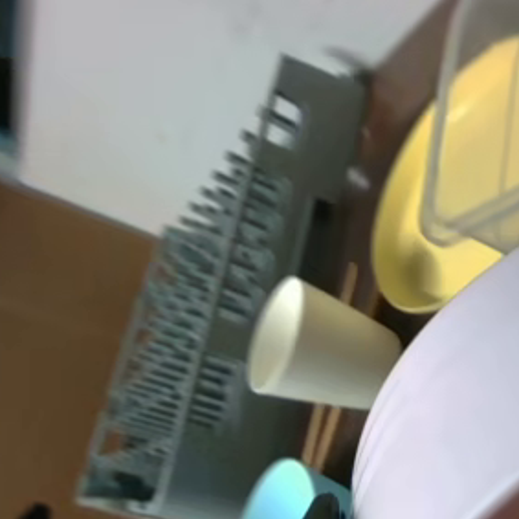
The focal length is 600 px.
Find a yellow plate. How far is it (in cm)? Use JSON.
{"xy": [490, 160], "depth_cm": 24.2}
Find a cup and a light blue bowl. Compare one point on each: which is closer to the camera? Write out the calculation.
Cup: at (323, 353), depth: about 37.1 cm
Light blue bowl: at (287, 490), depth: about 42.0 cm
Compare the depths: 37.1 < 42.0
Closer to the camera: cup
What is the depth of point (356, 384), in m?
0.392
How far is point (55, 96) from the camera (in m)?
0.823
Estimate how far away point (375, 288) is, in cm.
46.3
